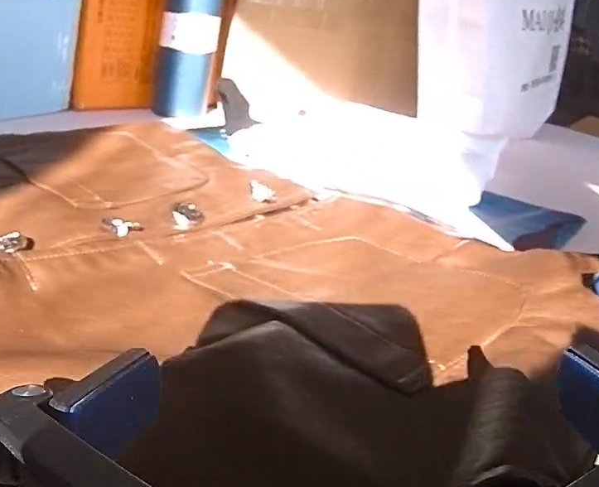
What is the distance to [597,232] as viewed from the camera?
1.565ft

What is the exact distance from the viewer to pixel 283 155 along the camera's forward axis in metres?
0.546

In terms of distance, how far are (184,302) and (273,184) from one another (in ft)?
0.629

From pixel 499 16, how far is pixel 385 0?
6.97 inches

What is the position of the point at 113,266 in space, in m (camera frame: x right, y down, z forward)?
(-0.086, 0.011, 0.277)

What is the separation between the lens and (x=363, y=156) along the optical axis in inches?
20.99

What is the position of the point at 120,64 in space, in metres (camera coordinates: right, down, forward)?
(-0.206, -0.200, 0.663)

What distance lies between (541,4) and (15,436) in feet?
2.713

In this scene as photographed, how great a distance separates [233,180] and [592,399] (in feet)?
1.129

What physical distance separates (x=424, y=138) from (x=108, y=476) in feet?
1.779

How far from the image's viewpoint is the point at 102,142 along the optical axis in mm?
462

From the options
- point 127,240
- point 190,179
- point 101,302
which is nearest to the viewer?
point 101,302

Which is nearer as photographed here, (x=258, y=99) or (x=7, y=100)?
(x=7, y=100)

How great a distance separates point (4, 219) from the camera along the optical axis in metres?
0.303

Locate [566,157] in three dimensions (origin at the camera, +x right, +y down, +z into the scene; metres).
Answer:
(0.367, -0.116, 0.794)

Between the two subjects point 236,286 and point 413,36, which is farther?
point 413,36

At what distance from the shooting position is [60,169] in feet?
1.307

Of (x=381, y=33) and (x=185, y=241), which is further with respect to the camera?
(x=381, y=33)

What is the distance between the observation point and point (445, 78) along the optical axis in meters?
0.748

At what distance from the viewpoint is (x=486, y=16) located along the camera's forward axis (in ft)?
2.250

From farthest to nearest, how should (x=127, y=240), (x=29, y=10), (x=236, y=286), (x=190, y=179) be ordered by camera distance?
(x=29, y=10), (x=190, y=179), (x=127, y=240), (x=236, y=286)

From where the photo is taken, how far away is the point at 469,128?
2.432ft

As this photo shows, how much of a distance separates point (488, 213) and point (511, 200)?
55 millimetres
